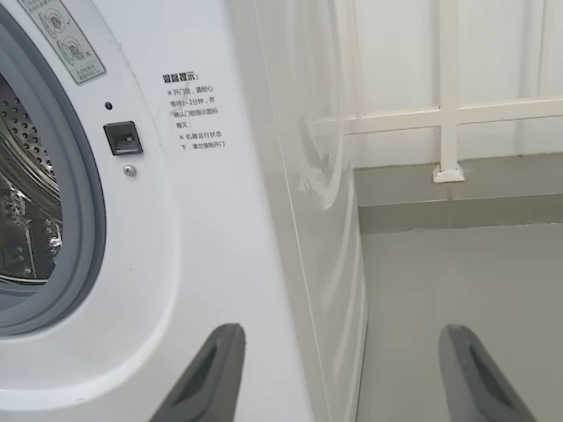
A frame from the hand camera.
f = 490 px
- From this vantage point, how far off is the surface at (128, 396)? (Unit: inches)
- 17.1 in
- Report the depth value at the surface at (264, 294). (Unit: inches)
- 13.8 in
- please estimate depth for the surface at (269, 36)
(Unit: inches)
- 13.2 in
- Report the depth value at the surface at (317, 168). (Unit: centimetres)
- 45.8 cm
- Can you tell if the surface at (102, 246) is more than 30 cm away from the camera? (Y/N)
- Y
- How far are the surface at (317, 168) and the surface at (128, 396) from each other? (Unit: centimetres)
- 26.3 cm
